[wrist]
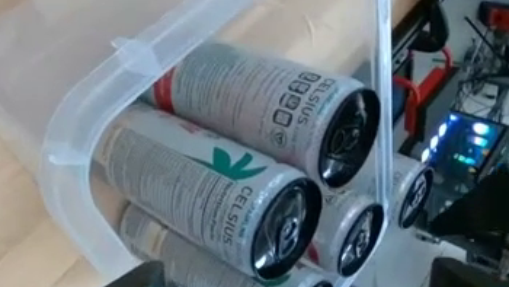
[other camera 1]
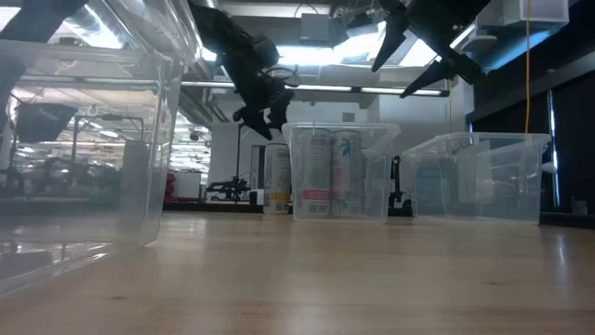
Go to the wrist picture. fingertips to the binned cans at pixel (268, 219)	11 cm
